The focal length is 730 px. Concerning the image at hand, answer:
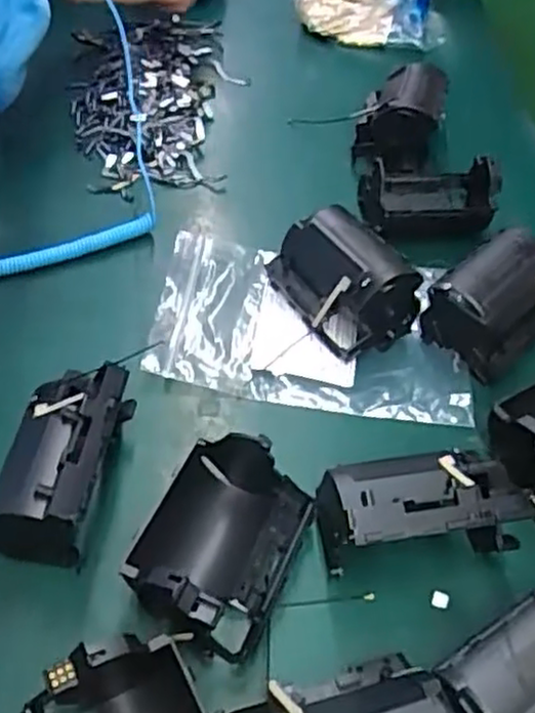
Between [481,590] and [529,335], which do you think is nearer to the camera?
[481,590]

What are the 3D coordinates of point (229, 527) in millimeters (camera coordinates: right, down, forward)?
(-16, 69, 295)

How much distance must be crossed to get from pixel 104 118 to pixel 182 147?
5.7 cm

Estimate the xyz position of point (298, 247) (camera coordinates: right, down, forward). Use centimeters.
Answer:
(1.6, -5.5, 37.1)

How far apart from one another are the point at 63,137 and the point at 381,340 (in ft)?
0.814

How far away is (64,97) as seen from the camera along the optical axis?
48.7 cm

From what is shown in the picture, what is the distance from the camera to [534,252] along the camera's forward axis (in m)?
0.359

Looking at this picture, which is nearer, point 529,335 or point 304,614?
point 304,614

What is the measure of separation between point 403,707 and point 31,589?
0.469 feet

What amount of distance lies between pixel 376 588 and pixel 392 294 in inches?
5.37

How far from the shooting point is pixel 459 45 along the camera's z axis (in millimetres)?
573

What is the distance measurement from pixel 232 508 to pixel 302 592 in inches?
1.70

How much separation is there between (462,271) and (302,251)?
0.078 m

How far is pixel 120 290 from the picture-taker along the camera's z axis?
391 millimetres

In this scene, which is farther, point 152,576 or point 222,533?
point 222,533

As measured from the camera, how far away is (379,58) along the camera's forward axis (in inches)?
21.73

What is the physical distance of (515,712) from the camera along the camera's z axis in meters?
0.230

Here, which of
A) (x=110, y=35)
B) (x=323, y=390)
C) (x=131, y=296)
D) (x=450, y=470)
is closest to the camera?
(x=450, y=470)

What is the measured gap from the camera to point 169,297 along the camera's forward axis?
1.187 ft

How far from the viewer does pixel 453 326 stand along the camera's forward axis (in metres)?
0.361

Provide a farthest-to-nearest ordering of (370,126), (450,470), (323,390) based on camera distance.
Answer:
(370,126) > (323,390) > (450,470)

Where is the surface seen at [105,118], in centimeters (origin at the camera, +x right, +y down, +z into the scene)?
(-10.3, -15.2, 46.1)

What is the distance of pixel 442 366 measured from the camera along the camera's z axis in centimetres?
36.7
